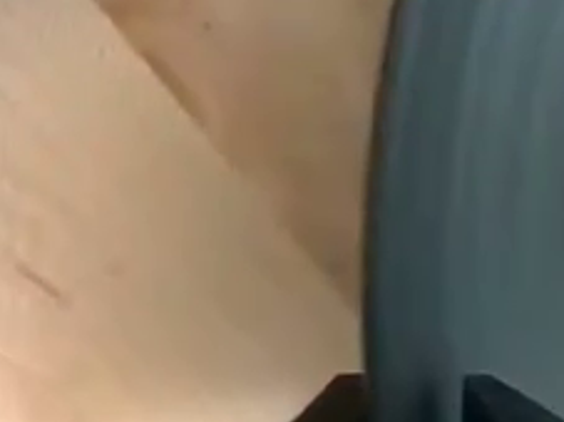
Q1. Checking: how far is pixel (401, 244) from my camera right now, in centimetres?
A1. 9.9 cm

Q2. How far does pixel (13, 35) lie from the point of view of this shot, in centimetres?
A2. 9.2 cm

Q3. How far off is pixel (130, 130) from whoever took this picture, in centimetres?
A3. 9.9 cm

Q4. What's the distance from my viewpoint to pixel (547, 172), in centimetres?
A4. 10.5 cm

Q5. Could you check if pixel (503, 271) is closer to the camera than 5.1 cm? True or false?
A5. false

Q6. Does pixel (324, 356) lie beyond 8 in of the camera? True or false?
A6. false

